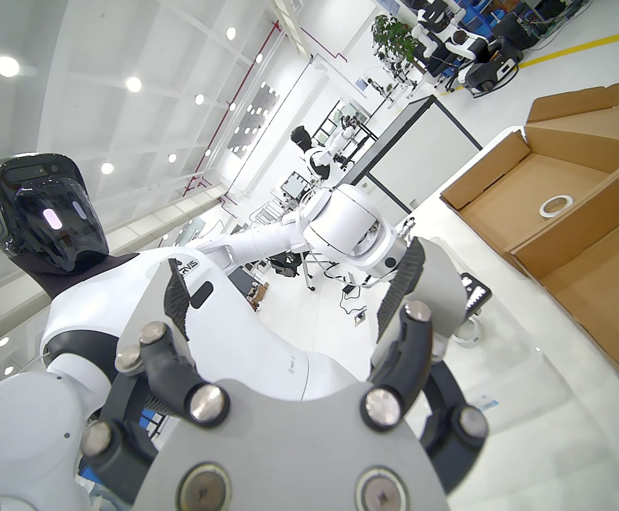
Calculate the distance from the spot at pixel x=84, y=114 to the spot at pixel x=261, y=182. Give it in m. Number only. 3.496
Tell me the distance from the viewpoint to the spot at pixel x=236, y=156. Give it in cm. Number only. 592.3
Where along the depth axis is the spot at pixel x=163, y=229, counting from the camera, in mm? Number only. 5293
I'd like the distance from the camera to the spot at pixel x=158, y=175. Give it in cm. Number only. 500.3
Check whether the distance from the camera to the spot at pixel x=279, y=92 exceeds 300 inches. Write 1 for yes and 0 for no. 0
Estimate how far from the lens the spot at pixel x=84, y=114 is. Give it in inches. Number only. 118.8
